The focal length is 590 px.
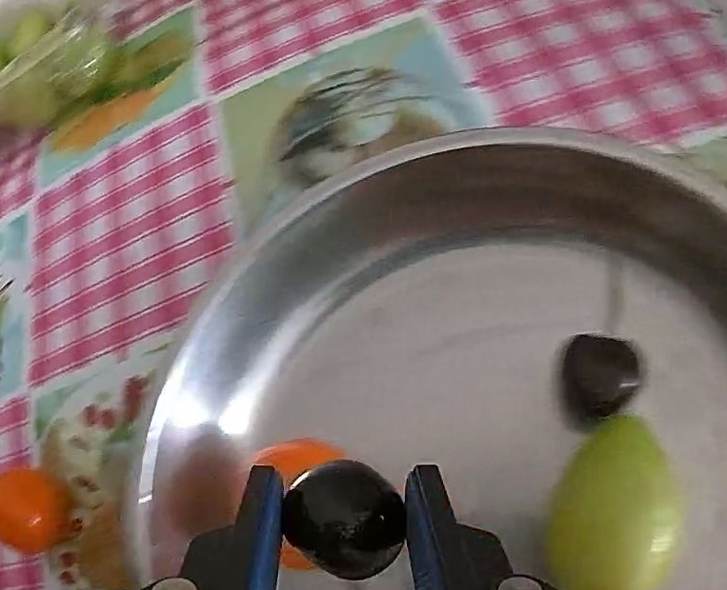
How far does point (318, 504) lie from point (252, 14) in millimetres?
298

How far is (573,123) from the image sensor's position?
0.223 m

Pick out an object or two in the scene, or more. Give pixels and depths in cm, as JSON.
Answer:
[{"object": "steel plate", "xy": [434, 213], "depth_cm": 20.7}, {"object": "green fruit", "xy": [615, 515], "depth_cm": 13.1}, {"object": "dark plum", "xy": [344, 520], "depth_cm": 11.1}]

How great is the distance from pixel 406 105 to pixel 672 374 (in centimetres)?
15.7

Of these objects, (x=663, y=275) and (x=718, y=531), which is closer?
(x=718, y=531)

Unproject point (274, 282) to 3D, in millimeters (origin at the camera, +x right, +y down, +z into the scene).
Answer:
(-31, -5, 204)

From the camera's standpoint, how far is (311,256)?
20.6 cm

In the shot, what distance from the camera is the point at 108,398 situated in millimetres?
233

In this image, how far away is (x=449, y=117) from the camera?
9.48 inches

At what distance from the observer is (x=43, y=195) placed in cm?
30.6

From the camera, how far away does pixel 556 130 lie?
0.185 m

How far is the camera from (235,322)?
0.660 feet

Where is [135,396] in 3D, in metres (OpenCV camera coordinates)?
(-0.095, 0.042, 0.229)

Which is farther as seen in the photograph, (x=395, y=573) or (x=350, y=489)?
(x=395, y=573)

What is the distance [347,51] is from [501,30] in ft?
0.250

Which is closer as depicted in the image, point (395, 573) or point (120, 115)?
point (395, 573)

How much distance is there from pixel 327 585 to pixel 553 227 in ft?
0.475

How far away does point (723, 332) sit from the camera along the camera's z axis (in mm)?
166
